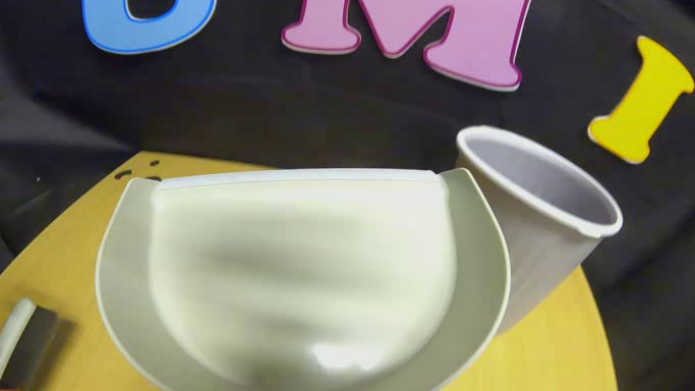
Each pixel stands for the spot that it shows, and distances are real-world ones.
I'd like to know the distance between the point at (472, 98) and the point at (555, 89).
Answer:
about 123 millimeters
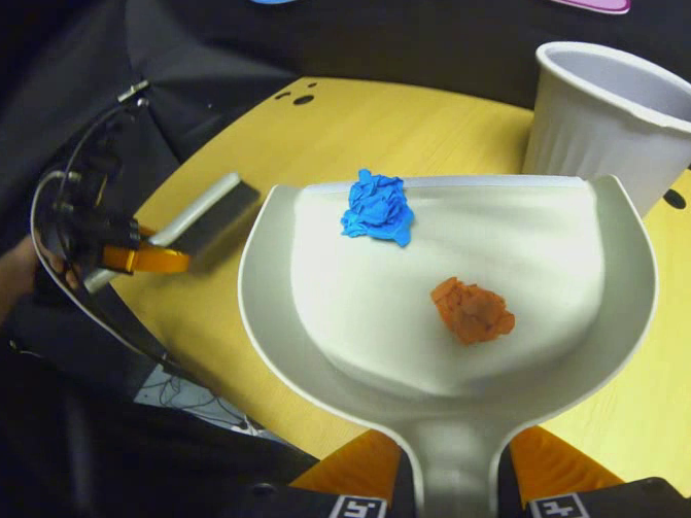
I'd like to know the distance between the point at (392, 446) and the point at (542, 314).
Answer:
about 101 millimeters
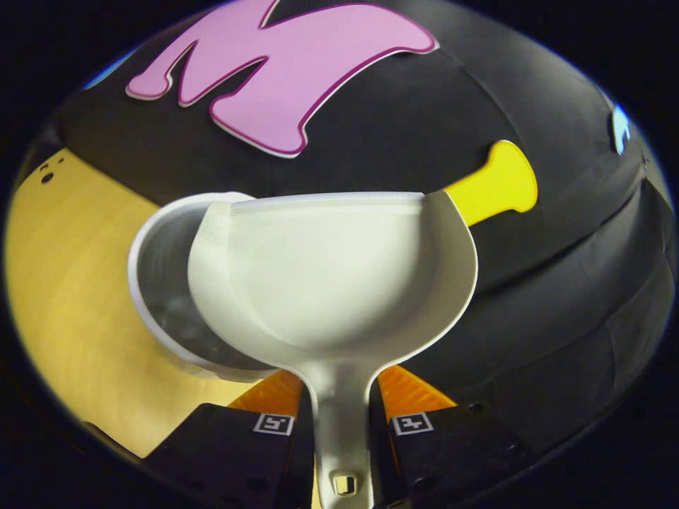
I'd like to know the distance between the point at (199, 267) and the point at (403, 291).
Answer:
about 147 millimeters
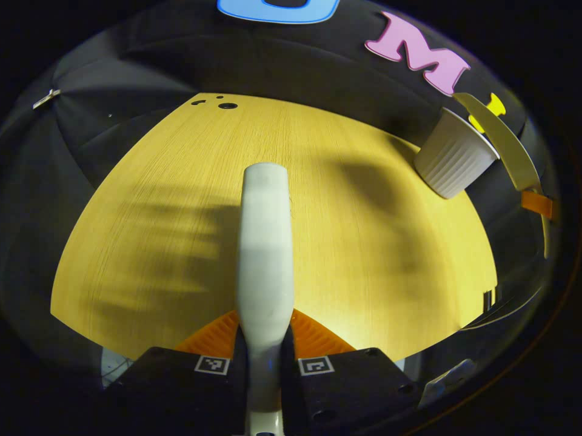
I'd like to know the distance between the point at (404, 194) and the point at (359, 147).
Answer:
about 176 millimeters
